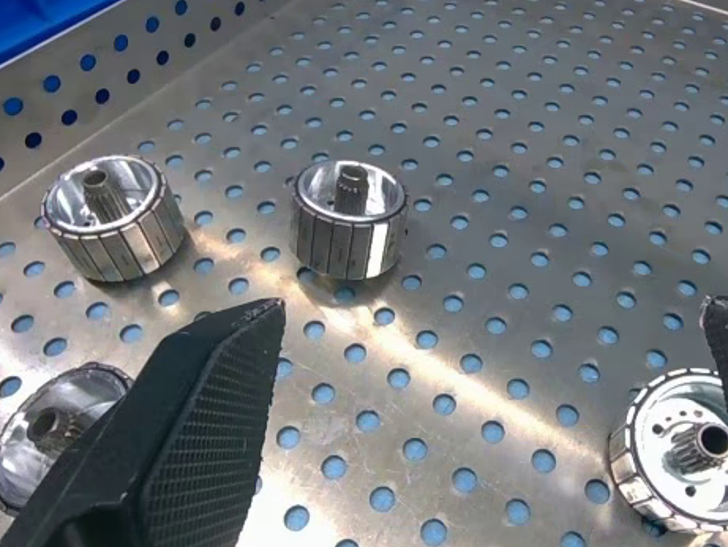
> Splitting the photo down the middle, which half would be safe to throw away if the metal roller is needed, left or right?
right
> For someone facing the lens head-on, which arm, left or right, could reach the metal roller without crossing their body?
right
